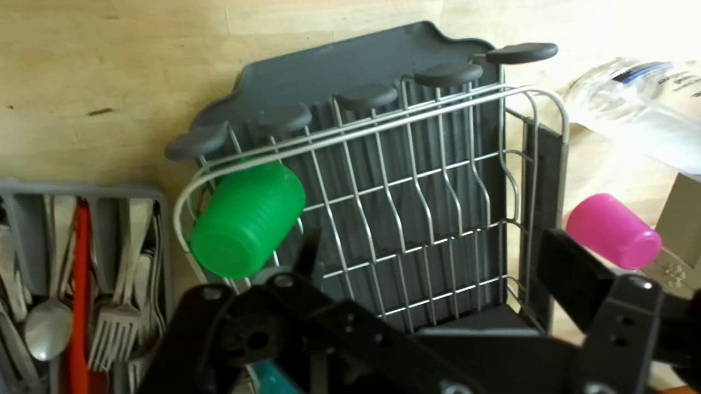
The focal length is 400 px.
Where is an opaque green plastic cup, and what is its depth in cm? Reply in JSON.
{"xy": [249, 216], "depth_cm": 29.3}
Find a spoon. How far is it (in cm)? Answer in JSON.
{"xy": [50, 319], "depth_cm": 40.6}
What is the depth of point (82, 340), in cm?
41.6
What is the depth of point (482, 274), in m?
0.492
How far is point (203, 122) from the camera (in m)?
0.356
